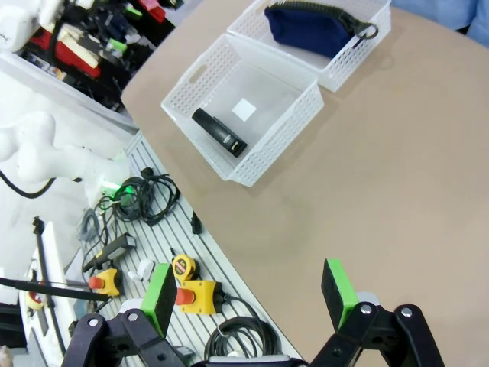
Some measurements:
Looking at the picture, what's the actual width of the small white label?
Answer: roughly 0.039 metres
